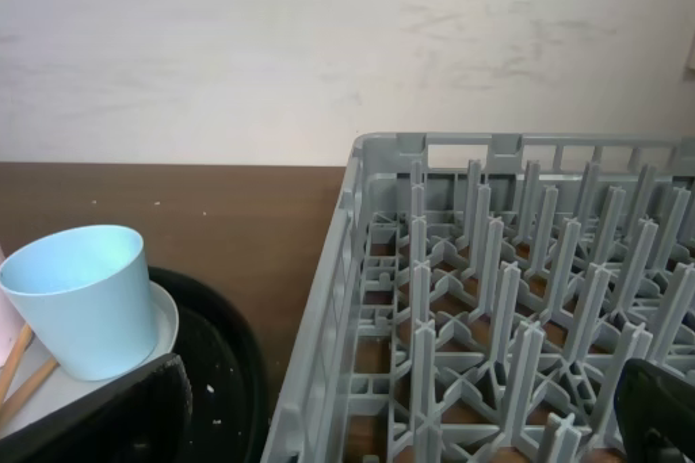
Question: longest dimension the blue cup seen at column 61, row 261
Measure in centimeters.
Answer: It comes to about 10.0 centimeters.

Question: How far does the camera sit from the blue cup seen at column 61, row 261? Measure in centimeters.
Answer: I'd estimate 29.3 centimeters.

